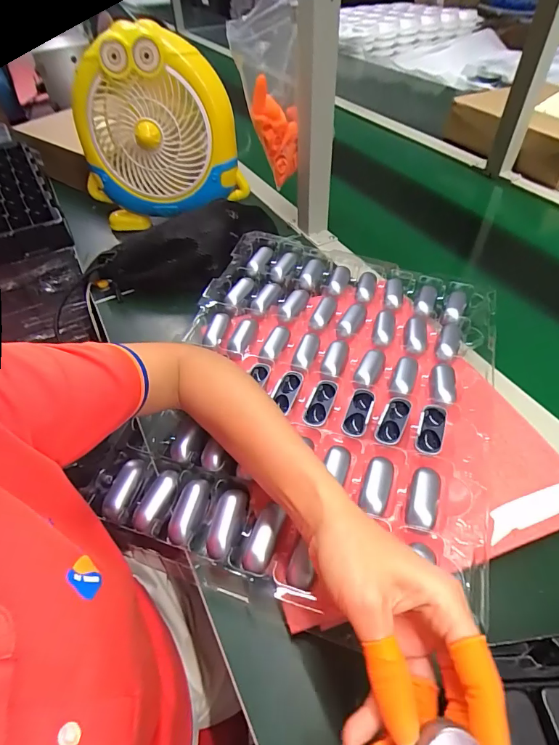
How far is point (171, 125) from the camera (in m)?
0.604
